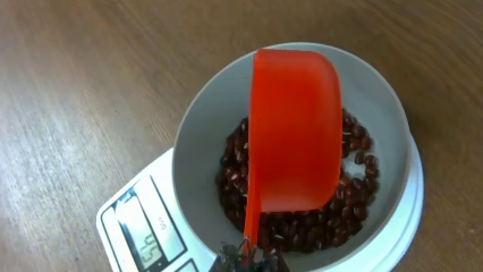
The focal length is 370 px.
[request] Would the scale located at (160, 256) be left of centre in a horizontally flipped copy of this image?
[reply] No.
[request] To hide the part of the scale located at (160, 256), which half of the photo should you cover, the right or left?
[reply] Left.
